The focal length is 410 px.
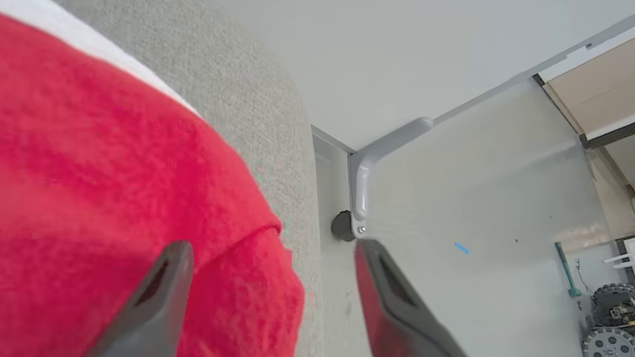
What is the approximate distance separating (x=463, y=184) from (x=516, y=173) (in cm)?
63.4

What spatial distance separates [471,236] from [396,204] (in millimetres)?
457

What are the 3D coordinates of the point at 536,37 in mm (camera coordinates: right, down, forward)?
(318, -206, 673)

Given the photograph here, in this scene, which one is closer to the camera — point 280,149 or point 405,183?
point 280,149

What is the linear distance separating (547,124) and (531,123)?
354 millimetres

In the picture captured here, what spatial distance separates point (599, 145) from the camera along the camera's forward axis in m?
3.637

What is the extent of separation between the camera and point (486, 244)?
165.2 centimetres

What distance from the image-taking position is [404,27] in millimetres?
647

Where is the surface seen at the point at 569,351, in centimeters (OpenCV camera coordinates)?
(109.7, 76.1, 188.6)

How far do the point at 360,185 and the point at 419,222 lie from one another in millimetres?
549

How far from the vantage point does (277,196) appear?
0.788ft

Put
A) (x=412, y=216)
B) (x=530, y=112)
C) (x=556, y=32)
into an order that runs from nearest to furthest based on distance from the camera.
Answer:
1. (x=556, y=32)
2. (x=412, y=216)
3. (x=530, y=112)

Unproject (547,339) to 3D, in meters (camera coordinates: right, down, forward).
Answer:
(0.936, 0.660, 1.762)

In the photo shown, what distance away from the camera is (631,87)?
3.131 meters

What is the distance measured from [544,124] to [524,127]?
481 millimetres

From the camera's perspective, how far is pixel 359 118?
810 millimetres

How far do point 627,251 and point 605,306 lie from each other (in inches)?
41.51

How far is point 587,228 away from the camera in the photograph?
2.787 meters

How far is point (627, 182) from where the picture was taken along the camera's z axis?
393.4 cm

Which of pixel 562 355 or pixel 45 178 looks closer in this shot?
pixel 45 178

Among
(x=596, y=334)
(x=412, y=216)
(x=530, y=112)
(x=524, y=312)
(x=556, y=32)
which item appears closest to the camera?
(x=556, y=32)

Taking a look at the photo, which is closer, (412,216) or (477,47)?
(477,47)

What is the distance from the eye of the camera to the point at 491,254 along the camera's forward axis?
65.25 inches
